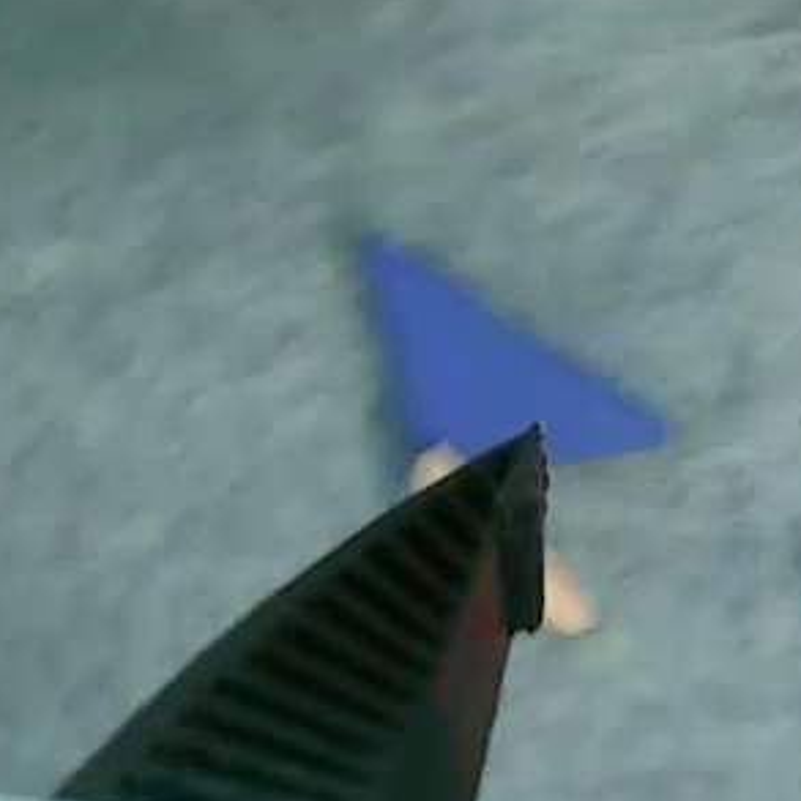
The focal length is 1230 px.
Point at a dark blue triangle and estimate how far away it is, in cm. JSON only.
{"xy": [479, 359], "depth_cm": 22.2}
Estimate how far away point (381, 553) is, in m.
0.11
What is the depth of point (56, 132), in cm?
22.3
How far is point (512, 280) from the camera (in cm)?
22.3
